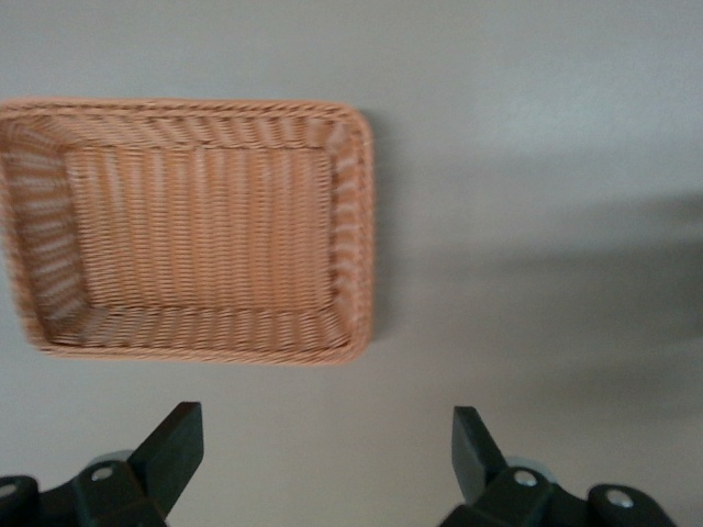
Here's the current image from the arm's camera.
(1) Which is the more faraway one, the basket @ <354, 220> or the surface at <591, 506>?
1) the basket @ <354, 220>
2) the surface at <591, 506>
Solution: 1)
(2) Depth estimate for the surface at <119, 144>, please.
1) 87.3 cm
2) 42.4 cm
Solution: 2)
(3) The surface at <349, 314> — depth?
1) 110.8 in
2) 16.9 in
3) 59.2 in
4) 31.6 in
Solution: 2)
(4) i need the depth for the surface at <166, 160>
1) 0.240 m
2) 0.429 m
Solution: 2)
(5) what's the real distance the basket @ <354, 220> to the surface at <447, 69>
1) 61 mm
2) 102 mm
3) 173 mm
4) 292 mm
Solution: 3)
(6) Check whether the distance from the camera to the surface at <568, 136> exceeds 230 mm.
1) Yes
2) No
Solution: 1)
